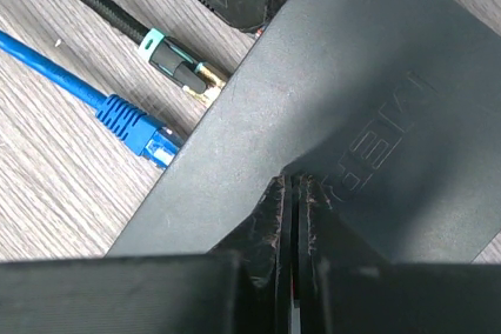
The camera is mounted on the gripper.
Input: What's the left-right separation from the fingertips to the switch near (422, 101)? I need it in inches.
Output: 1.5 inches to the right
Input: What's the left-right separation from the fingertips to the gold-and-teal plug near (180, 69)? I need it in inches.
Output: 1.5 inches to the left
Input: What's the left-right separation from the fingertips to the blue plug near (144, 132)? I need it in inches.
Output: 2.1 inches to the left
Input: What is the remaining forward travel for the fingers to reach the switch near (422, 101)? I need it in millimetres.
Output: 17 millimetres
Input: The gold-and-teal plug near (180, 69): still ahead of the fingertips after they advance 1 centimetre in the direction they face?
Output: yes
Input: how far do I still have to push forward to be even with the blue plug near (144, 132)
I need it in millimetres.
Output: 22 millimetres
